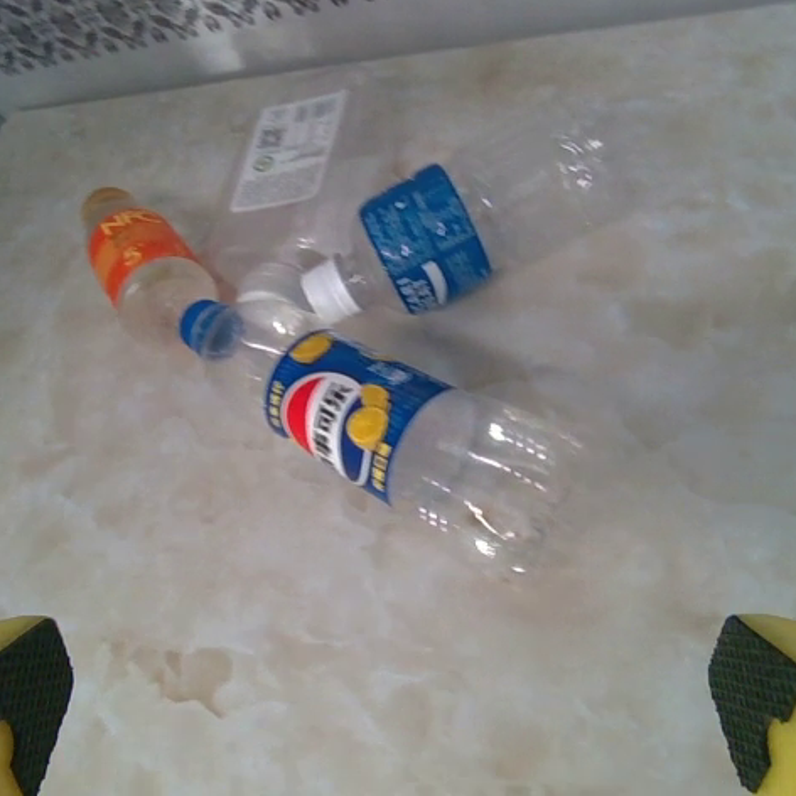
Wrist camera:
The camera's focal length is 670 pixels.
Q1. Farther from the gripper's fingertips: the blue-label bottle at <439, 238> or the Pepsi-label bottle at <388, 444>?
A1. The blue-label bottle

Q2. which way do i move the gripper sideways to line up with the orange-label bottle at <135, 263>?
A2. Left

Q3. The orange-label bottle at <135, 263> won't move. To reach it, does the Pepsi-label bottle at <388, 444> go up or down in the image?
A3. Up

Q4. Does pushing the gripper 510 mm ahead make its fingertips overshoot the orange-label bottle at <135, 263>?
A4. Yes

